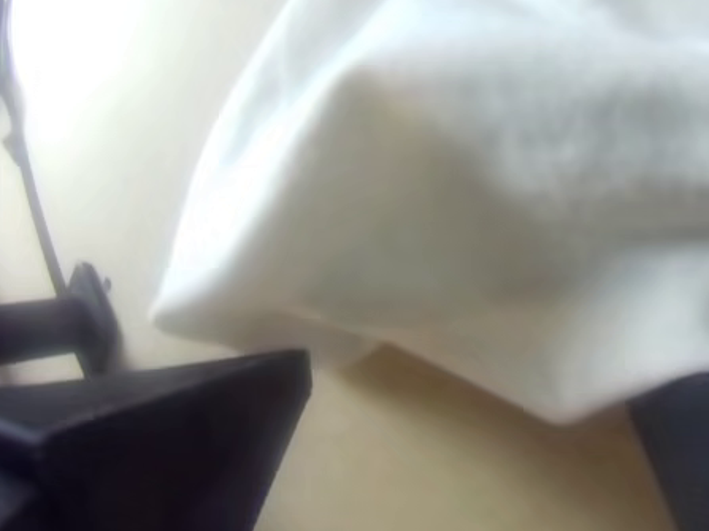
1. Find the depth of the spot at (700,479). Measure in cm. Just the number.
7.6
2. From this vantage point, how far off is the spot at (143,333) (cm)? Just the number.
20.2
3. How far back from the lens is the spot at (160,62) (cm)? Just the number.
18.4
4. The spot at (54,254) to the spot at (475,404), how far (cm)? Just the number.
23.4
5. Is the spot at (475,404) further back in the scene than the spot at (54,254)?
no
